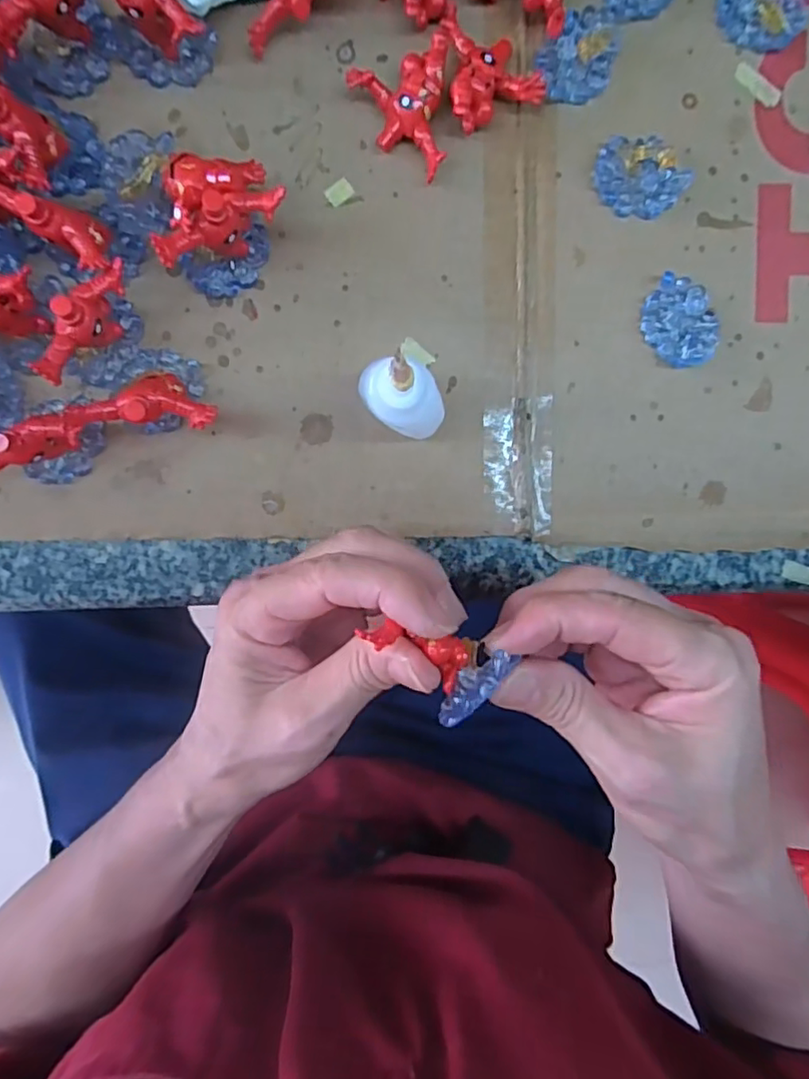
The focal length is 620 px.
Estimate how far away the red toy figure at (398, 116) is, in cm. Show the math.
Edges: (433, 32), (433, 178)
Physical size ≈ 5.8 cm
Size in the image = 178 − 32 = 146 px
Depth = focal length × physical size / size in the image = 620 × 5.8 / 146 = 24.6 cm
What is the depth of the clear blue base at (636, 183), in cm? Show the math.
Edges: (591, 178), (693, 178)
Physical size ≈ 4.2 cm
Size in the image = 693 − 591 = 102 px
Depth = focal length × physical size / size in the image = 620 × 4.2 / 102 = 25.5 cm
